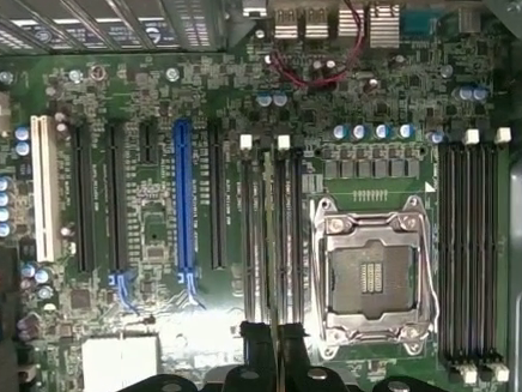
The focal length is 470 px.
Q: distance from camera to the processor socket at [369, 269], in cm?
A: Roughly 30.0 cm
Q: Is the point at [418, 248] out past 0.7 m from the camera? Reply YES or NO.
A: NO
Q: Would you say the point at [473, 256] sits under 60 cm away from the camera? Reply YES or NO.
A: YES
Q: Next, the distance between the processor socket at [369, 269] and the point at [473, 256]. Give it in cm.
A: Roughly 6.8 cm
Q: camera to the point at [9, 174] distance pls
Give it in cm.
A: Roughly 28.5 cm
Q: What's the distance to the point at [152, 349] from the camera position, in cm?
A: Roughly 29.0 cm
